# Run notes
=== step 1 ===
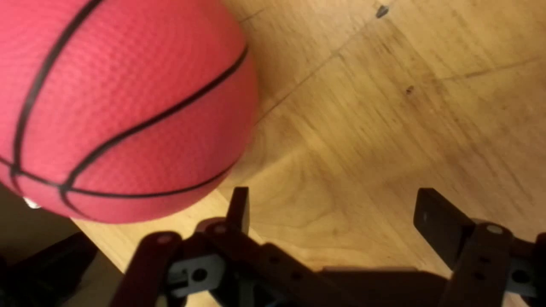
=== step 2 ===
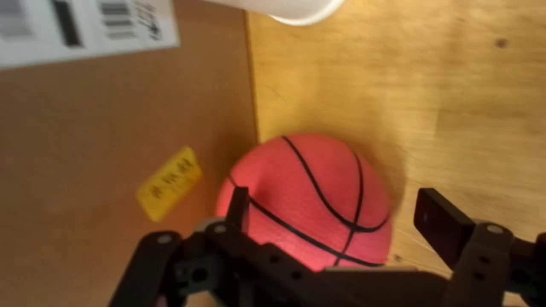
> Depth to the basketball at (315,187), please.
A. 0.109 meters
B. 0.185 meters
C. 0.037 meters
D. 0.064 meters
B
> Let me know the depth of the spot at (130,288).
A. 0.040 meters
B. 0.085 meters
B
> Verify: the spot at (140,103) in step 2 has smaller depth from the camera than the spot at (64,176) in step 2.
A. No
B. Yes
A
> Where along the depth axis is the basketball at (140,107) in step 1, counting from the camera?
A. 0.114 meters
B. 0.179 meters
A
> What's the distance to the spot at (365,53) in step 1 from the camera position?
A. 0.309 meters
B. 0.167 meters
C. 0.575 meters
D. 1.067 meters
B
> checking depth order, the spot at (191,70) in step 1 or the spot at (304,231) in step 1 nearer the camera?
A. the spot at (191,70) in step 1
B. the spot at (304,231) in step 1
A
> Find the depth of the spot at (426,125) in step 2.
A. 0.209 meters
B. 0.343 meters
A
